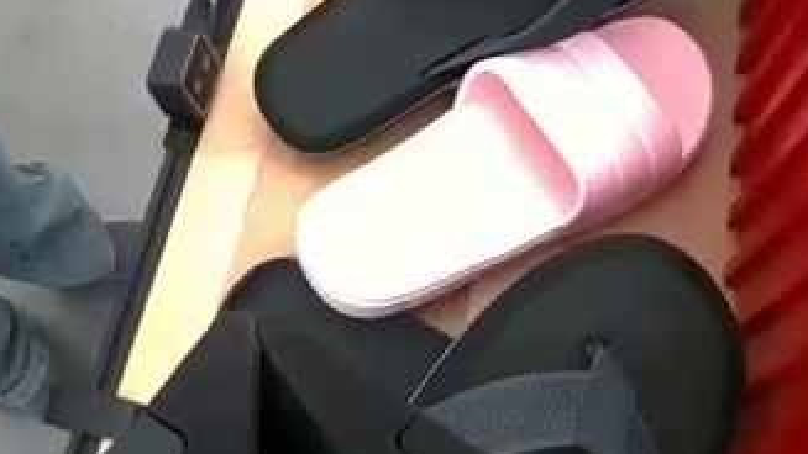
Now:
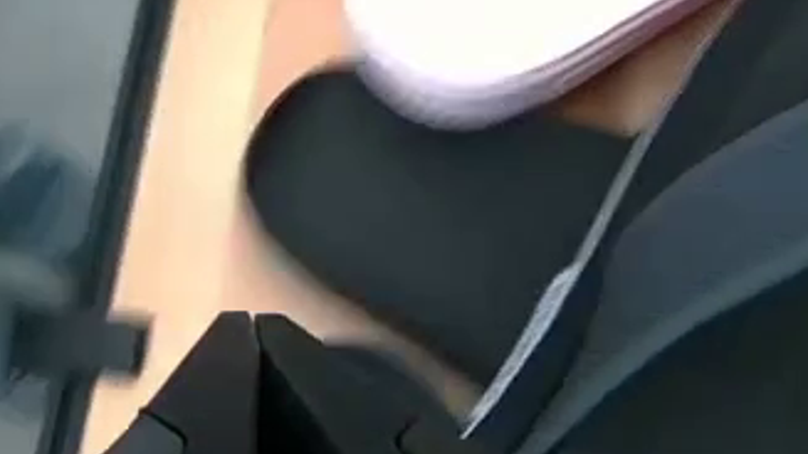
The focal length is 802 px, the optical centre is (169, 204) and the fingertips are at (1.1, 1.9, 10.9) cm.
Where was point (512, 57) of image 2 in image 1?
[387, 285]
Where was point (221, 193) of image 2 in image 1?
[208, 307]
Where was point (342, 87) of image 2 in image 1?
[292, 270]
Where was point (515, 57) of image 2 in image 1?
[388, 285]
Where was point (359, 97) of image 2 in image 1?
[298, 284]
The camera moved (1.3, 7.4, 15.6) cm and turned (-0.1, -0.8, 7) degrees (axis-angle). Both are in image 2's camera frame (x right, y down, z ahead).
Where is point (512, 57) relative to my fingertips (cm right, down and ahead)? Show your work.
Match in image 1: (387, 285)
Lens distortion: small
With the camera's turn undone = (387, 285) rotated by (0.1, 0.8, -7) degrees = (407, 256)
Shift in y = 256 - 57 = 199 px
Pixels from centre = 256 - 204 = 52 px
Depth = (focal length · move down - pixels from centre · move ahead) / shift = (802 · 7.4 - 52 · 15.6) / 199 = (5934.8 - 811.2) / 199 = 5123.6 / 199 = 25.7 cm
Right of the camera = (x - centre x) · depth / focal length = (512 - 169) · 25.7 / 802 = 11.0 cm
Down from the camera = (y - centre y) · depth / focal length = (57 - 204) · 25.7 / 802 = -4.7 cm
From the fingertips = (right, down, depth) - fingertips = (11.0, -4.7, 25.7) - (1.1, 1.9, 10.9) = (9.9, -6.6, 14.8) cm
Between the fingers? no
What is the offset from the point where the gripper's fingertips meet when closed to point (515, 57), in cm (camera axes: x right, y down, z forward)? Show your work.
Match in image 1: (388, 285)
Lens distortion: small
With the camera's turn undone = (388, 285) rotated by (0.1, 0.8, -7) degrees = (408, 256)
Shift in y = 256 - 57 = 199 px
Pixels from centre = 256 - 204 = 52 px
Depth = (focal length · move down - pixels from centre · move ahead) / shift = (802 · 7.4 - 52 · 15.6) / 199 = (5934.8 - 811.2) / 199 = 5123.6 / 199 = 25.7 cm
Right of the camera = (x - centre x) · depth / focal length = (515 - 169) · 25.7 / 802 = 11.1 cm
Down from the camera = (y - centre y) · depth / focal length = (57 - 204) · 25.7 / 802 = -4.7 cm
From the fingertips = (right, down, depth) - fingertips = (11.1, -4.7, 25.7) - (1.1, 1.9, 10.9) = (10.0, -6.6, 14.8) cm
Between the fingers? no
